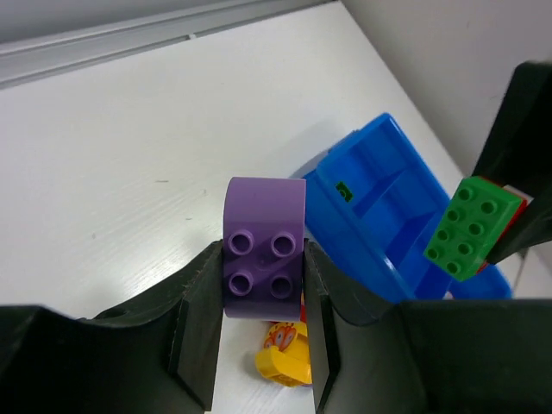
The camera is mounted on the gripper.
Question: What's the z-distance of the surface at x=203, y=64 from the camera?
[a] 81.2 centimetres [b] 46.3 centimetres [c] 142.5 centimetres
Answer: b

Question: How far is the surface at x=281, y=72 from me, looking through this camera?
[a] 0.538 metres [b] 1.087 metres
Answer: a

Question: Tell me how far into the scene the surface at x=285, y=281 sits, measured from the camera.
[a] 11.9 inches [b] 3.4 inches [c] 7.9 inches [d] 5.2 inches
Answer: d

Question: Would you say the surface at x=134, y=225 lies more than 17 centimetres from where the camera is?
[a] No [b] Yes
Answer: b

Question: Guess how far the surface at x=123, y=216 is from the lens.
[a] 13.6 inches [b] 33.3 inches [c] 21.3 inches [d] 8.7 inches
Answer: a

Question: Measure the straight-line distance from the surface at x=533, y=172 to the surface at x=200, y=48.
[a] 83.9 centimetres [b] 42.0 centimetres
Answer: b

